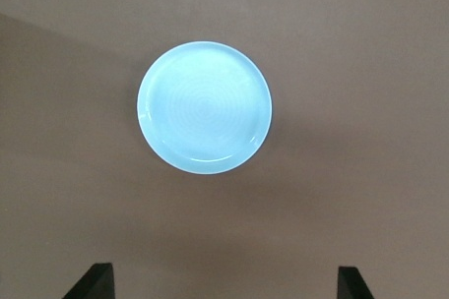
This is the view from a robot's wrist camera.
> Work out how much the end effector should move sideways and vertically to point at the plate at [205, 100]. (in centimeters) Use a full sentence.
The horizontal and vertical correction to target the plate is 5.5 cm left and 6.7 cm up.
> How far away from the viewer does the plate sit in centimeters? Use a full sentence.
The plate has a depth from the camera of 53.9 cm.
